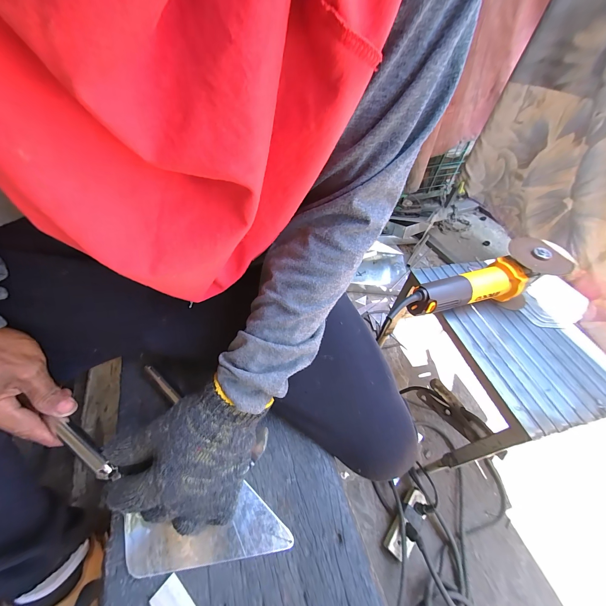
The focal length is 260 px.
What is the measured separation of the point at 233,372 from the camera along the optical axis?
249 mm

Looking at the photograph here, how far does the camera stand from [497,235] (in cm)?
136.2

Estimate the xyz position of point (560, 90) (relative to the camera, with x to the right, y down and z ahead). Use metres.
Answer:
(0.873, -0.719, 0.896)

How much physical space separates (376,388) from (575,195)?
46.59 inches

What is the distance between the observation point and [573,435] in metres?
1.055

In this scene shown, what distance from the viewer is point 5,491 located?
0.340 m

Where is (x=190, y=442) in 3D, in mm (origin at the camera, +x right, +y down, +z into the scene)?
(-103, 129, 243)

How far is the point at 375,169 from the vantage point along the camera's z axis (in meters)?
0.197

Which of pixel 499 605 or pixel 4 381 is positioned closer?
pixel 4 381

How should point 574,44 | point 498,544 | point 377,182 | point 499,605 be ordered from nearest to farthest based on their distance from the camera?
1. point 377,182
2. point 499,605
3. point 498,544
4. point 574,44

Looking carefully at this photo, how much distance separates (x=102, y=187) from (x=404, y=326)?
965 mm

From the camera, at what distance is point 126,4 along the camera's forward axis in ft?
0.324

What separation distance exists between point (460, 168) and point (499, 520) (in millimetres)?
1392

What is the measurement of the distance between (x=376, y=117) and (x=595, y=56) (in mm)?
1213

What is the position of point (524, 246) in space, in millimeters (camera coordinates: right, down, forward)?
(416, -106, 497)

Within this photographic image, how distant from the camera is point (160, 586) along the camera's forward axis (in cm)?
24.6

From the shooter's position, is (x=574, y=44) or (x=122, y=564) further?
(x=574, y=44)

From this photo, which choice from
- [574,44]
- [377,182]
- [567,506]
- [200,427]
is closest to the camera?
[377,182]

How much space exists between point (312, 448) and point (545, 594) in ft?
2.213

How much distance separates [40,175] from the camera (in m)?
0.135

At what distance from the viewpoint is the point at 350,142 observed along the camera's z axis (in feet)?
0.624

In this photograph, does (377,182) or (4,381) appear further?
(4,381)

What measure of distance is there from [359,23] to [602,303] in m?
1.354
